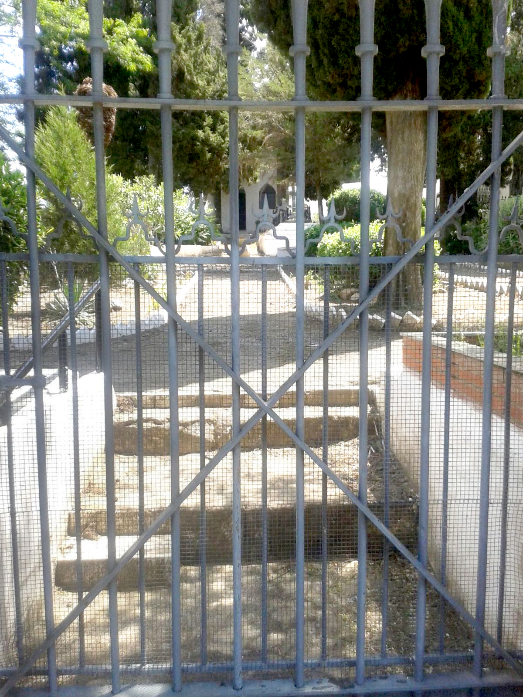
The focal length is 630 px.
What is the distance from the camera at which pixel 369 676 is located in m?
2.75

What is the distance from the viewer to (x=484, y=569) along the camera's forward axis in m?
2.66

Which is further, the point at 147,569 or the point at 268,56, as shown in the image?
the point at 268,56

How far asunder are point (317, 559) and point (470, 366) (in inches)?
63.4

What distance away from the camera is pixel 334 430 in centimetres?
527

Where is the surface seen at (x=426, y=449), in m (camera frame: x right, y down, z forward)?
(0.69, 0.42, 2.65)

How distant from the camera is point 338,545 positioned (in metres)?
3.93

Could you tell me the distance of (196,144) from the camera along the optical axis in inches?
980

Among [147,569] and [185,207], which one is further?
[185,207]

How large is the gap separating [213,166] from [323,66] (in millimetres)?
17546

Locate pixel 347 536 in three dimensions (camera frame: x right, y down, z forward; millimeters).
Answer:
(588, 1281, 4316)

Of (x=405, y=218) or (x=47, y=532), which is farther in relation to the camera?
(x=405, y=218)

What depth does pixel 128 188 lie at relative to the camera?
15.9 metres

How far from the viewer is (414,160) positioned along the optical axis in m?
9.54

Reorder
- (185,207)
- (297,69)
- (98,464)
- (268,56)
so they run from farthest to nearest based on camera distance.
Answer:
(268,56), (185,207), (98,464), (297,69)

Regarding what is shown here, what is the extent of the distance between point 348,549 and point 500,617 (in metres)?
1.23

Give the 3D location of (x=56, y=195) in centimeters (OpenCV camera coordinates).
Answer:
(-78, -58, 241)

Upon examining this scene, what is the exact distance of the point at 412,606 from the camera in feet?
12.3

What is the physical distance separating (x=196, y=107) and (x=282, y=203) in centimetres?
64

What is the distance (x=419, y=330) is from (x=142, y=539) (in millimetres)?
2585

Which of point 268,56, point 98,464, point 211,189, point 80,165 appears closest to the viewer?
point 98,464

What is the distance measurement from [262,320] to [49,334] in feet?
3.27

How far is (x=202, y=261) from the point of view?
2.56m
